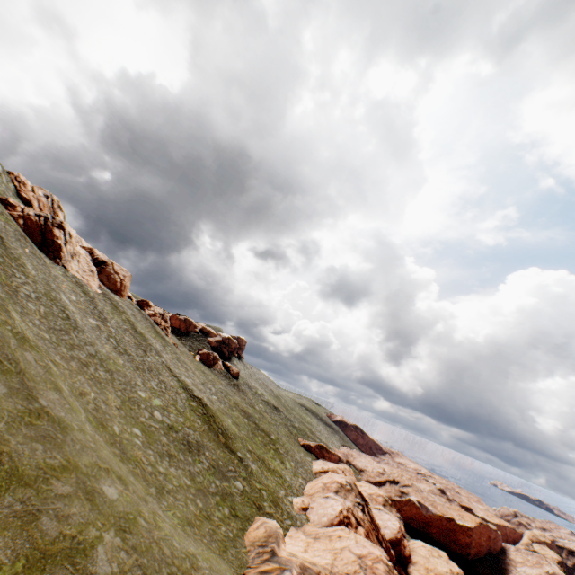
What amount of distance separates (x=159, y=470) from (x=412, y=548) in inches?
2032

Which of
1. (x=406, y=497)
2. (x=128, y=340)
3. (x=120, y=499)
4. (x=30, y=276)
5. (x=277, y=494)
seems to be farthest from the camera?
(x=406, y=497)

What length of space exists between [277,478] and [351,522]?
1197 centimetres

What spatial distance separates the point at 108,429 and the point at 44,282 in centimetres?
2038

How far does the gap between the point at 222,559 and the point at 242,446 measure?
22.7 meters

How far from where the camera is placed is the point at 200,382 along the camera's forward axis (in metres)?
58.8

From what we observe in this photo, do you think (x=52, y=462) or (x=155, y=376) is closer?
(x=52, y=462)

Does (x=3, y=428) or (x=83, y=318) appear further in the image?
(x=83, y=318)

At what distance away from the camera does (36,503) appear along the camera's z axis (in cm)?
1150

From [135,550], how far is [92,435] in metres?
9.05

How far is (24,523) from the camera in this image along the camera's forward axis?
10.7 meters

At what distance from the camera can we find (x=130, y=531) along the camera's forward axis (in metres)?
14.2

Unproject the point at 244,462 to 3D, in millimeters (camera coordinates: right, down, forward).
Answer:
(-6095, 24958, 41062)

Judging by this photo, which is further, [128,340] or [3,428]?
[128,340]

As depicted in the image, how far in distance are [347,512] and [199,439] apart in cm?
2404

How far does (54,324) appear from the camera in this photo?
2927 centimetres

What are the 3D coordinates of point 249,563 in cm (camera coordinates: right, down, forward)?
(-333, 2411, 2509)

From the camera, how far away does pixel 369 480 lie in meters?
76.1

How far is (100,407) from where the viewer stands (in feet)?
84.6

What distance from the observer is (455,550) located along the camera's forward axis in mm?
68250

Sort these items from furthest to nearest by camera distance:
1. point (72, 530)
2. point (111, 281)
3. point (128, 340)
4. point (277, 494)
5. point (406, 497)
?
point (406, 497) → point (111, 281) → point (128, 340) → point (277, 494) → point (72, 530)

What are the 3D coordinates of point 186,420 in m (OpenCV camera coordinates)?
(-13.55, 17.88, 38.53)

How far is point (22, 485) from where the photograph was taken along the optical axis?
11617mm
